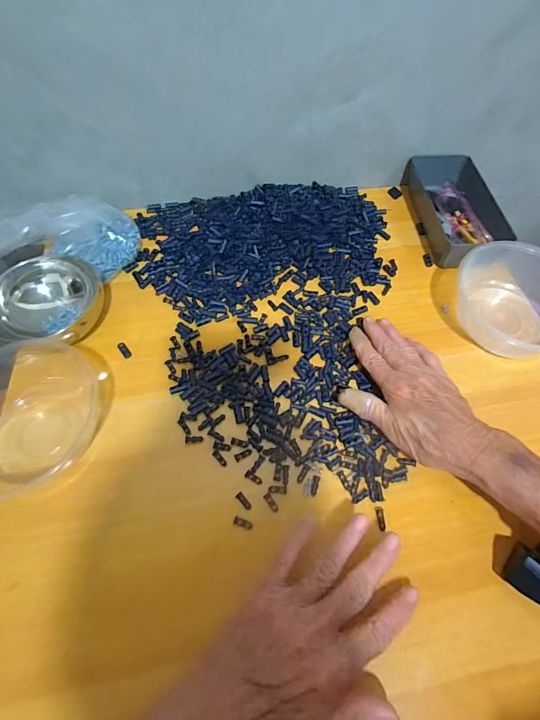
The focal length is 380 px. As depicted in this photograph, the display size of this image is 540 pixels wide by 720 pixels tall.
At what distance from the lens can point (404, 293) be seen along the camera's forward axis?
447 millimetres

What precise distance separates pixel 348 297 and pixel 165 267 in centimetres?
23.2

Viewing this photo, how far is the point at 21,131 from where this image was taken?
0.410 meters

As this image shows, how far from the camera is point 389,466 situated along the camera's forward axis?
14.34 inches

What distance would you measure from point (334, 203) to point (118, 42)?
30.2cm

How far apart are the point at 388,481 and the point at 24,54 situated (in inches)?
20.86

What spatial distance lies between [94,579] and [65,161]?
433 millimetres

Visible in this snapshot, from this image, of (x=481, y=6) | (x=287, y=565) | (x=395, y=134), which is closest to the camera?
(x=287, y=565)

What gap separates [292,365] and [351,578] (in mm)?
195

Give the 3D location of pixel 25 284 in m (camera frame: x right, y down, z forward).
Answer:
(-0.255, -0.084, 0.411)

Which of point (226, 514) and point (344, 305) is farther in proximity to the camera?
point (344, 305)

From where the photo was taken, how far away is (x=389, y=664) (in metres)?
0.308

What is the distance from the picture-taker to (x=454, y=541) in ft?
1.112

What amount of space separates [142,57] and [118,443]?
0.383 metres

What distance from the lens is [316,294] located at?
0.456m

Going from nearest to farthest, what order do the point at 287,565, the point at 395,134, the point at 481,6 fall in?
the point at 287,565
the point at 481,6
the point at 395,134

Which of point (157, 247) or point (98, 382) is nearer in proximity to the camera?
point (98, 382)

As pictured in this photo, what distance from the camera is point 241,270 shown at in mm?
466

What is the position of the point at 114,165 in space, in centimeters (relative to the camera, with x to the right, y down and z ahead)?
(-19.1, -24.4, 45.4)

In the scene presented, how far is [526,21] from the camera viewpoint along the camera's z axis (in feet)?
1.167

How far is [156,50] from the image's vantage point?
351 millimetres

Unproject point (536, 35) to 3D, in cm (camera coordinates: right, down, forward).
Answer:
(30.9, -37.7, 36.9)
